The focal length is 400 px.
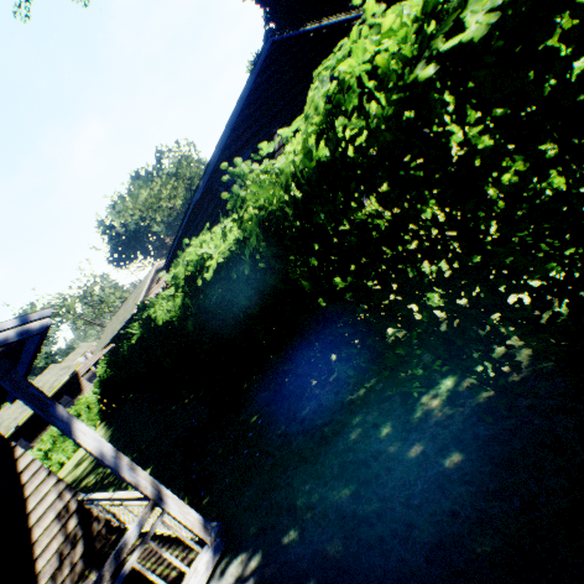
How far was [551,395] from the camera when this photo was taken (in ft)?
11.0

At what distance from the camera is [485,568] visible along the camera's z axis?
2615 millimetres

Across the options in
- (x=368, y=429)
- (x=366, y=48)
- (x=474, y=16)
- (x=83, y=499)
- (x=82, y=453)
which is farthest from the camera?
(x=82, y=453)

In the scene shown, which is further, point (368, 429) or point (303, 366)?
point (303, 366)

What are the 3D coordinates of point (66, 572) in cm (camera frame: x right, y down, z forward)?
(-464, 576, 745)

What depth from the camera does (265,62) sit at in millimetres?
15187

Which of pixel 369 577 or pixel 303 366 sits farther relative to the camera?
pixel 303 366

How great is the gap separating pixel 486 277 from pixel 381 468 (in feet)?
7.78

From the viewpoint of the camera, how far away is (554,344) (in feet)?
8.37

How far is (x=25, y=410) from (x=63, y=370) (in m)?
5.01

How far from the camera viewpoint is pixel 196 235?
19.8 meters

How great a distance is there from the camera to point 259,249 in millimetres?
4360

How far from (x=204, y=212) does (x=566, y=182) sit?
14.7 metres

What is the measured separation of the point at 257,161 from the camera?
14.7 metres

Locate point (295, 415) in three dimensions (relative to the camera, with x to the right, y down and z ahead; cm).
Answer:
(4, 205, 640)

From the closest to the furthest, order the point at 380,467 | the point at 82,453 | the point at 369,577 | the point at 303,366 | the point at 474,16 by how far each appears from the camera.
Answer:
the point at 474,16 < the point at 369,577 < the point at 380,467 < the point at 303,366 < the point at 82,453

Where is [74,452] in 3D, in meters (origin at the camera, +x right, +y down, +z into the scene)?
(-15.67, 11.56, 26.87)

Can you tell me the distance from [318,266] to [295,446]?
10.3 feet

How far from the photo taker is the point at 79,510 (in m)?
8.03

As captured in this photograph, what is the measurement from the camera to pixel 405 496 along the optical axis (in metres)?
3.55

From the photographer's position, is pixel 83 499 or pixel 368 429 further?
pixel 83 499

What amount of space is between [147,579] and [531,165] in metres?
6.82

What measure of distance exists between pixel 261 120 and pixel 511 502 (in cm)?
1454
